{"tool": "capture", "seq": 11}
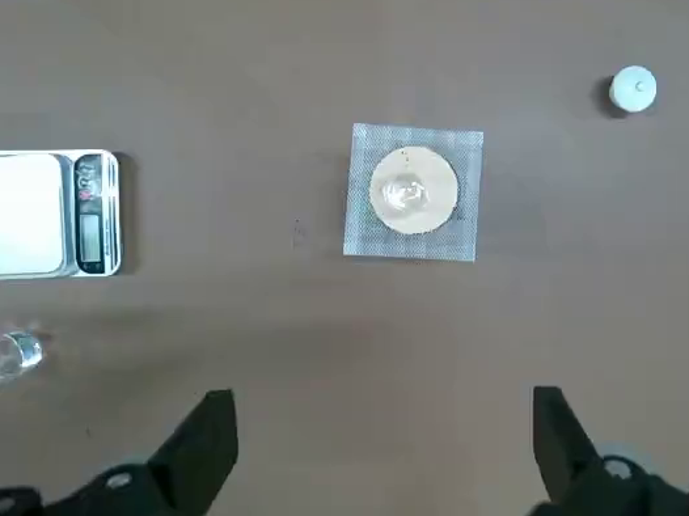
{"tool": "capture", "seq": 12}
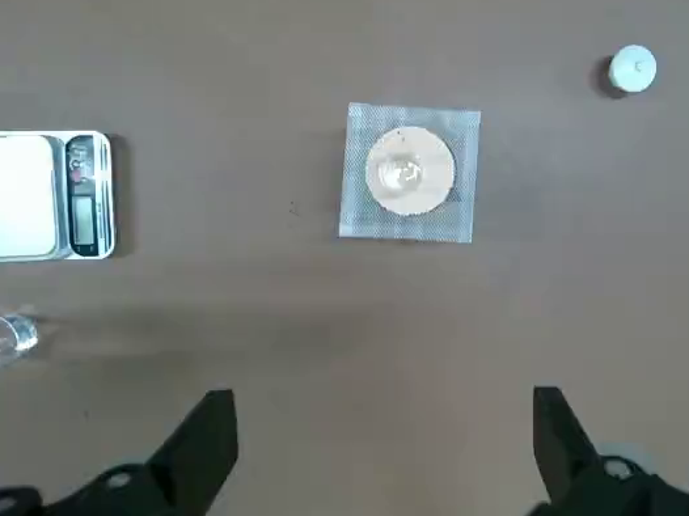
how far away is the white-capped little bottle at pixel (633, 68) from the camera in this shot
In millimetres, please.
around 563 mm

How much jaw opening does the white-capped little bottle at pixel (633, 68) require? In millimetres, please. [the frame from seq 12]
around 54 mm

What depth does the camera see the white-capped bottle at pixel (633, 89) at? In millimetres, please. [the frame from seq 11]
around 572 mm

